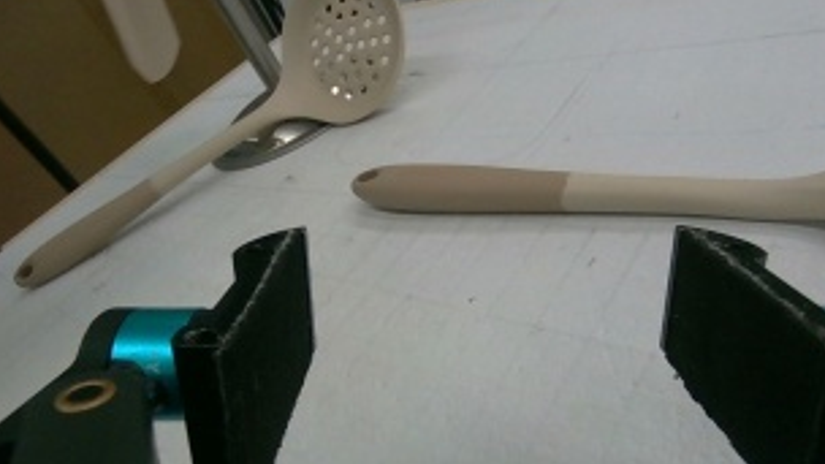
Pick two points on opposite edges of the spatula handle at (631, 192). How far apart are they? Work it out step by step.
Real size ≈ 18.3 cm
Edges: (354, 186), (807, 196)
Size in the image = √((807 − 354)² + (196 − 186)²) = 453 px
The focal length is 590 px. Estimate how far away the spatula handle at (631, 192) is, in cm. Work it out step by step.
Depth = focal length × real size ÷ size in the image = 590 × 18.3 ÷ 453 = 23.8 cm
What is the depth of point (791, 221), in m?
0.180
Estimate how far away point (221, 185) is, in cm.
40.7
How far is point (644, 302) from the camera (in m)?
0.181
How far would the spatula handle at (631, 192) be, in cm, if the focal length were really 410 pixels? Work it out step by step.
Depth = focal length × real size ÷ size in the image = 410 × 18.3 ÷ 453 = 16.6 cm
